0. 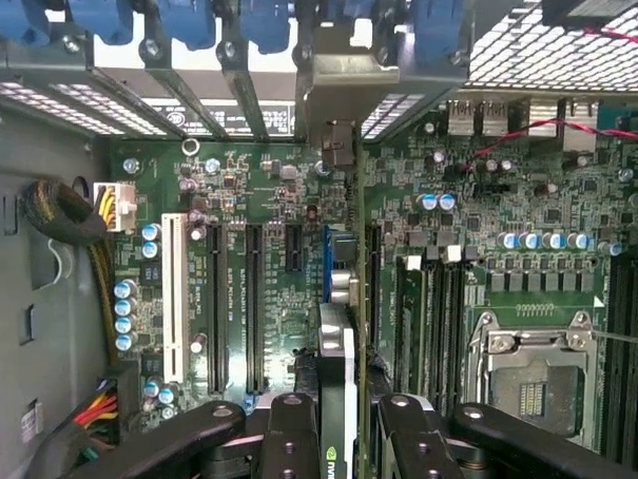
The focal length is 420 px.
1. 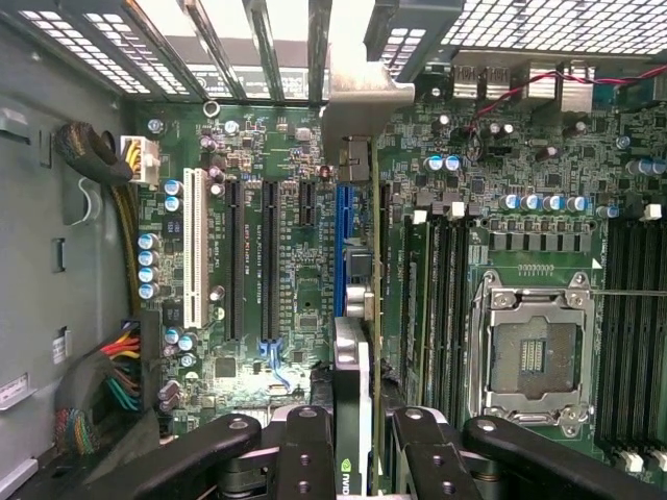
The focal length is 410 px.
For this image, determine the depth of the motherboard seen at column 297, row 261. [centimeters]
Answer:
23.6 centimetres
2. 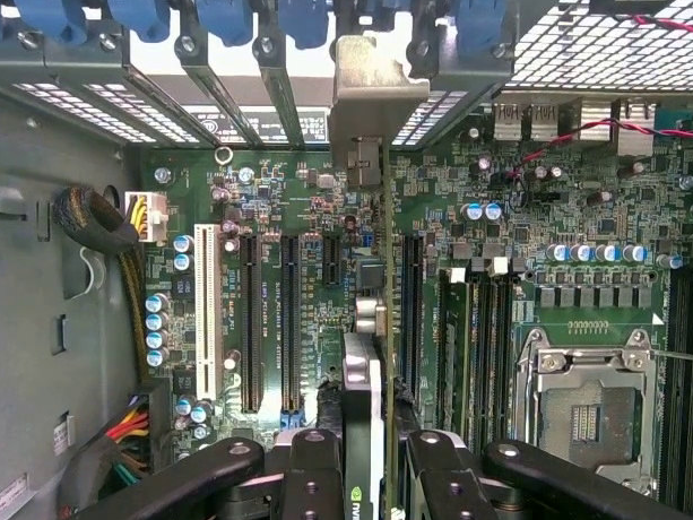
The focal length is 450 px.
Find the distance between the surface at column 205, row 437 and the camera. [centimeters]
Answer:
23.0 centimetres
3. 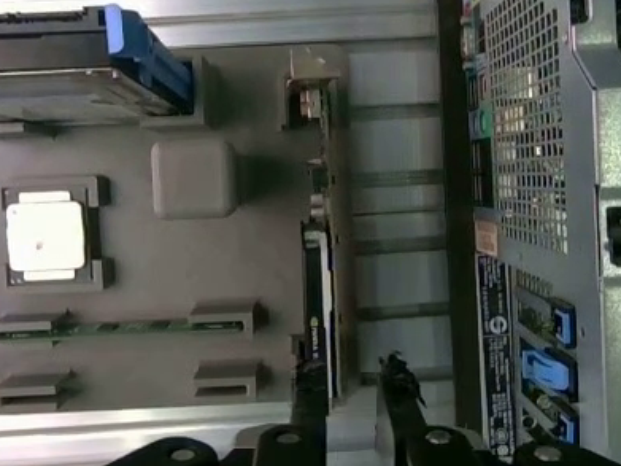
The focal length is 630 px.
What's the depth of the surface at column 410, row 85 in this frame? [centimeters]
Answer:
36.7 centimetres
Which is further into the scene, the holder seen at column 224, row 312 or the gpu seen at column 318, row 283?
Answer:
the holder
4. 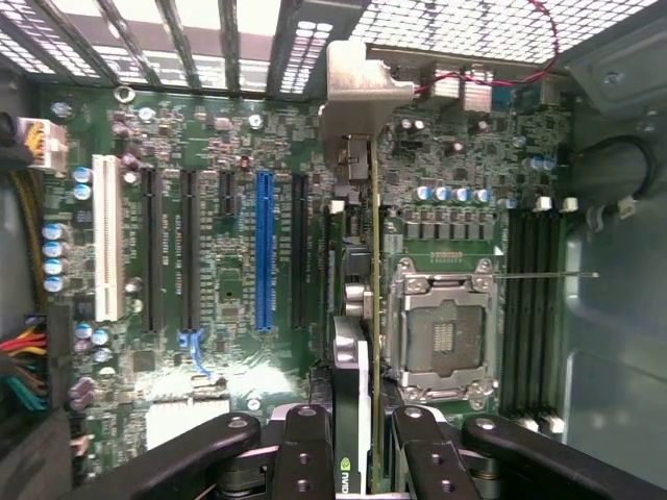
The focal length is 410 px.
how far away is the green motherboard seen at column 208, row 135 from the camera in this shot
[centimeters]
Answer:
23.0 centimetres
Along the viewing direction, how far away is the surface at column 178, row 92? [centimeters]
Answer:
22.5 centimetres
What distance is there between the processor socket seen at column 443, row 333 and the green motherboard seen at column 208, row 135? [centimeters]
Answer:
18.7 centimetres
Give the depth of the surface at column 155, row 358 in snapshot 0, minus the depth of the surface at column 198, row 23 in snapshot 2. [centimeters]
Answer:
10.6 centimetres
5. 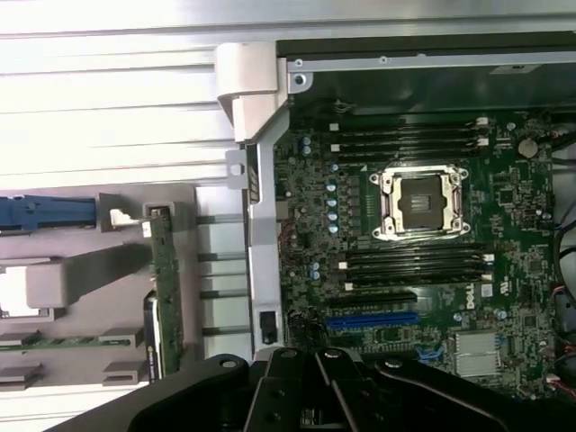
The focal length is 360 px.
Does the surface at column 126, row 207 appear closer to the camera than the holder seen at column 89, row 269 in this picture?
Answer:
no
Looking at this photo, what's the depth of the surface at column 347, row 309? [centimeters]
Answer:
36.4 centimetres
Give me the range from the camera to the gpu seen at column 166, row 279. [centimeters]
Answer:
31.2 centimetres
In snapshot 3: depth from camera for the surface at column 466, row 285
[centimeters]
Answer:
36.3 centimetres
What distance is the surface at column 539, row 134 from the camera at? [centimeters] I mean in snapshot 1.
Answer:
23.9 centimetres
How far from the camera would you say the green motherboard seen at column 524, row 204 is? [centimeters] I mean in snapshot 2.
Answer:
23.0 centimetres
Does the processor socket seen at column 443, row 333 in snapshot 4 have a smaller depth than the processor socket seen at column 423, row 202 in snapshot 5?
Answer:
yes
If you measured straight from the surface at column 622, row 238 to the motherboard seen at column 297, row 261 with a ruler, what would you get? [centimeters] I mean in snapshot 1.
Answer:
19.3 centimetres
